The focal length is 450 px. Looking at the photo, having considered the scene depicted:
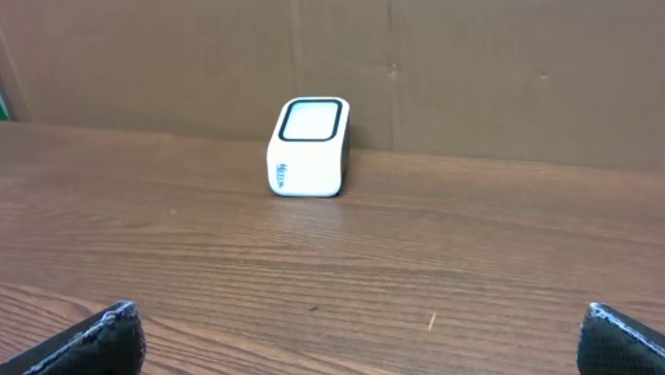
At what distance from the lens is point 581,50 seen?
1.682 feet

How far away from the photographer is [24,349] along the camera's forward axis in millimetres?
365

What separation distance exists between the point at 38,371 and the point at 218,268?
0.374 metres

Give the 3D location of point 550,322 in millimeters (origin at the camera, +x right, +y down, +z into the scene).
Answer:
(166, 103, 338)

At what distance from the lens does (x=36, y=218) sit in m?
0.554

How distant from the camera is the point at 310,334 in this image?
353 millimetres

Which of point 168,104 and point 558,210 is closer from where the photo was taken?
point 558,210

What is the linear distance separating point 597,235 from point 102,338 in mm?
460

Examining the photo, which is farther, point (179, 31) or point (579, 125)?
point (179, 31)

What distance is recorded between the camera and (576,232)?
1.439 ft

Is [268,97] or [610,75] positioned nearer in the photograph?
[610,75]

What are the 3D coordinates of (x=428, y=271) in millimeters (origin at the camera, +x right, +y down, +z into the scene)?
(87, 75, 406)

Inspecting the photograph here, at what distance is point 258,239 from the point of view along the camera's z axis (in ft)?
1.554

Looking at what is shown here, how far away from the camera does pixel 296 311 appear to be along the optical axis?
37.4 centimetres

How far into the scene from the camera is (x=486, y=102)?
0.581 metres

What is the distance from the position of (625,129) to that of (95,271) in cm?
61.6

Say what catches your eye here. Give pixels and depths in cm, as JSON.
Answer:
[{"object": "scanner", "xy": [310, 146], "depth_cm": 52.9}, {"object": "brown cardboard wall", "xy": [544, 27], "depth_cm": 51.5}]

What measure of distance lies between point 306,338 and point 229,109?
19.23 inches
